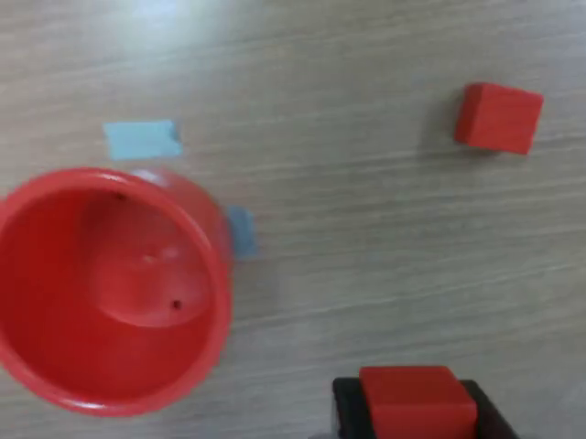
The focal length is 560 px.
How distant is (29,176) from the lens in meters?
0.270

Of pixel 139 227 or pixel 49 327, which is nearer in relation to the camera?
pixel 49 327

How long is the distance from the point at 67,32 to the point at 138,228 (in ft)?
0.306

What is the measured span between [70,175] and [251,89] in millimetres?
96

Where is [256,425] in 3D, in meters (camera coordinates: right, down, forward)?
(-0.019, 0.109, 0.299)

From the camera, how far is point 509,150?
0.770 feet

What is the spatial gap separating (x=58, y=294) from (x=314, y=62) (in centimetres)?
15.5

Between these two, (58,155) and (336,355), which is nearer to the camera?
(58,155)

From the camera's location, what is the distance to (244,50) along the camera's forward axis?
253 mm

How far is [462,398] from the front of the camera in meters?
0.136

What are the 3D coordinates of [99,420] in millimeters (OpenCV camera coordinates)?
(-103, 106, 301)

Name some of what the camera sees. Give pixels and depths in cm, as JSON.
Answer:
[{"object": "red cube", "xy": [417, 400], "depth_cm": 13.5}]

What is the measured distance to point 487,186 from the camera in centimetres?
26.5

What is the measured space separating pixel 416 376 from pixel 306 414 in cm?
16.0

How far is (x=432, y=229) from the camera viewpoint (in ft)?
0.887

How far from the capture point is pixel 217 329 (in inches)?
8.13

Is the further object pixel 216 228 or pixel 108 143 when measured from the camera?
pixel 108 143

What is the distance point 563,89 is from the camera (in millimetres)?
253
